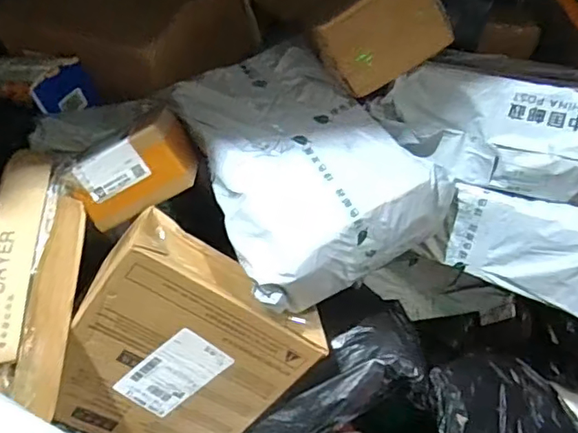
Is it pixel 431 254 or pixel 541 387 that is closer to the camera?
pixel 431 254

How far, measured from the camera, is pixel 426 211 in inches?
24.86

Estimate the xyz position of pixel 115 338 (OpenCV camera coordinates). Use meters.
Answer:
(-0.189, 0.133, 0.593)

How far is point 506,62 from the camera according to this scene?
2.742 feet

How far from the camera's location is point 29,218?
1.897ft

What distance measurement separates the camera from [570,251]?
0.622m

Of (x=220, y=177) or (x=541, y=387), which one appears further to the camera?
(x=541, y=387)

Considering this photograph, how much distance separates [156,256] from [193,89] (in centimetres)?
22.4

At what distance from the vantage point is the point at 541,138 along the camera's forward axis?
0.614m

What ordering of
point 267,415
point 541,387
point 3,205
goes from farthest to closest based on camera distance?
1. point 541,387
2. point 267,415
3. point 3,205

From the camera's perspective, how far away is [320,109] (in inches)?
25.72

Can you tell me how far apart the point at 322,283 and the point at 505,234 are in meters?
0.236

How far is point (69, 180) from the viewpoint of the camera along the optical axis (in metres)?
0.604

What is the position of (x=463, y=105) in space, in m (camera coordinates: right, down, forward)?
(0.205, -0.130, 0.638)

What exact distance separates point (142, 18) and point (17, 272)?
0.540m

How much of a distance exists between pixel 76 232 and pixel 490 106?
488mm

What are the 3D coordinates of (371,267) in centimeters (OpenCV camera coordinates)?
(9.7, 6.1, 64.2)

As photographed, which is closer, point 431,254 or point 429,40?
point 429,40

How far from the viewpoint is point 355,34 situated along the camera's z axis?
0.626 meters

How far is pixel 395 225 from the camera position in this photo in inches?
24.44

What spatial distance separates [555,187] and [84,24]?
735 millimetres

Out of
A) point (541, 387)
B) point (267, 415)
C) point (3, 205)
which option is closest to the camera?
point (3, 205)

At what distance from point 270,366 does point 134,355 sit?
154mm
